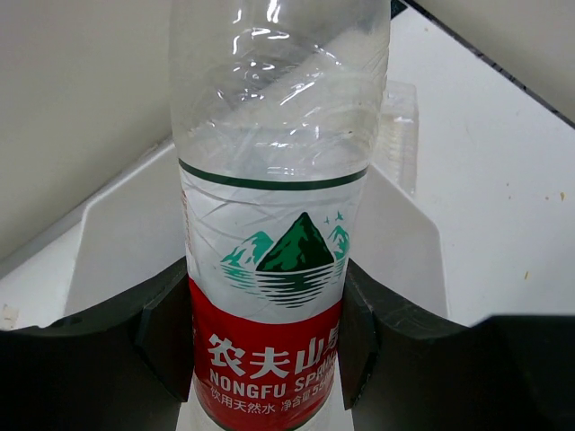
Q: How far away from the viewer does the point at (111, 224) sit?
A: 20.6 cm.
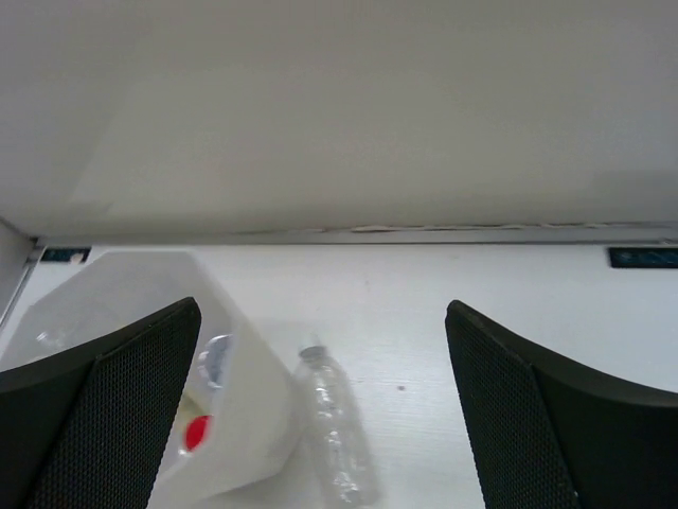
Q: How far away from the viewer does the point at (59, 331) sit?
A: 38.1 cm.
